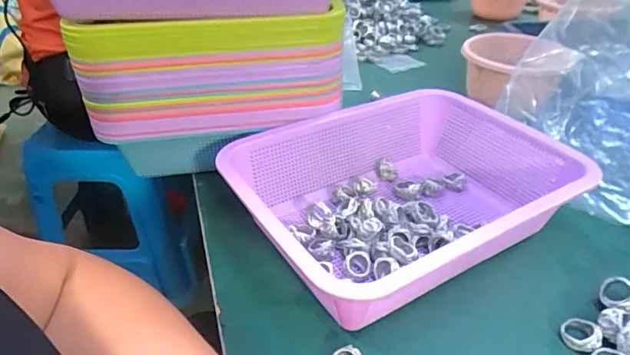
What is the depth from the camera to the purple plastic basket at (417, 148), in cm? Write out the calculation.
Opposite edges: (315, 297), (581, 152)
Actual size across the line of sight ≈ 28.8 cm
Size in pixels = sqrt((581 - 315)^2 + (297 - 152)^2) = 303 px
Focal length ≈ 460 px
Depth = focal length * actual size / size in pixels = 460 * 28.8 / 303 = 43.7 cm
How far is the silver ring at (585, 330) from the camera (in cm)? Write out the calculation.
Opposite edges: (559, 335), (602, 335)
Actual size across the line of sight ≈ 3.3 cm
Size in pixels = 602 - 559 = 43 px
Depth = focal length * actual size / size in pixels = 460 * 3.3 / 43 = 35.3 cm
